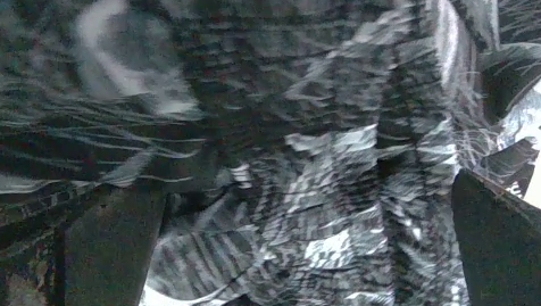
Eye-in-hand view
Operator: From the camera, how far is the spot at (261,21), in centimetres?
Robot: roughly 8.6 centimetres
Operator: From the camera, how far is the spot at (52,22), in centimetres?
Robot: roughly 8.5 centimetres
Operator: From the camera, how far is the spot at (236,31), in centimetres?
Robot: roughly 8.8 centimetres
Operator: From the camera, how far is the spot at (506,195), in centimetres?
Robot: roughly 11.1 centimetres
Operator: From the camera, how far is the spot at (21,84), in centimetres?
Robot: roughly 9.0 centimetres
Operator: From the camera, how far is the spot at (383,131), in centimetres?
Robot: roughly 14.3 centimetres
